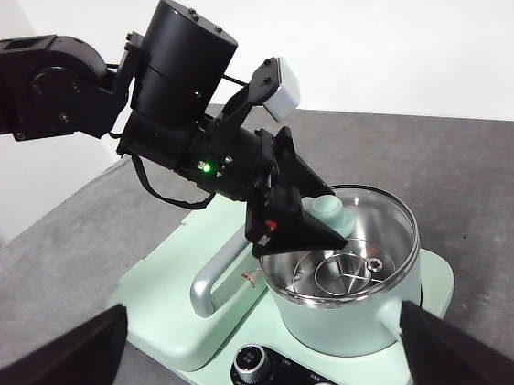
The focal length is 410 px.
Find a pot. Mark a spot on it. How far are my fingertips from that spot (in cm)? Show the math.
Where the fingertips would meet: at (266, 316), depth: about 12.3 cm
Pot: at (338, 298), depth: about 34.4 cm
Forward = object depth - fingertip depth = 34.4 - 12.3 = 22.1 cm
Right of the fingertips: about 6.2 cm
Down from the fingertips: about 3.8 cm
Total distance = sqrt(forward^2 + right^2 + down^2) = sqrt(22.1^2 + 6.2^2 + 3.8^2) = 23.3 cm
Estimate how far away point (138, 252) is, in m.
0.706
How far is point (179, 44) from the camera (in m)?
0.271
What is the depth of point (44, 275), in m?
0.730
